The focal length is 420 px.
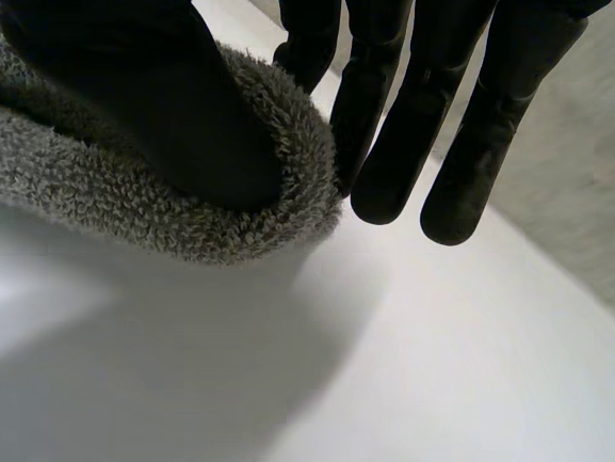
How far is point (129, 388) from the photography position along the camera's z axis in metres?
0.13

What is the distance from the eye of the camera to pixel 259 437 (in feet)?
0.46

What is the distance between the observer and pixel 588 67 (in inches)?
20.00

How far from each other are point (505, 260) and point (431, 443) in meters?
0.31

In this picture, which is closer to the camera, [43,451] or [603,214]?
[43,451]

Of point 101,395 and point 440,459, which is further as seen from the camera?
point 440,459

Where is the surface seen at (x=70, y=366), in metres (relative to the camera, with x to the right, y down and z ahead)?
(-0.069, 0.040, 0.123)

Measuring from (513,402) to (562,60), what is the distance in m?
0.46

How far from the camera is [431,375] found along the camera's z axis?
0.22 metres

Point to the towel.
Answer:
(192,224)

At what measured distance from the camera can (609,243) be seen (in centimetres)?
54.8

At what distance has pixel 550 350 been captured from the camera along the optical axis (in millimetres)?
334

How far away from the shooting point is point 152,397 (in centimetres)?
13.0

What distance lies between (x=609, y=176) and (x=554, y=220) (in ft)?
0.28

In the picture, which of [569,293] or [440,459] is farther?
[569,293]

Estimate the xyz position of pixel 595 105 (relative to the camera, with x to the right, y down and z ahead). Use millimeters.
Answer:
(362, -158, 515)

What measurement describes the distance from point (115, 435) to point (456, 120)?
58.7cm

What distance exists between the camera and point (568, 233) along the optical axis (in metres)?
0.57
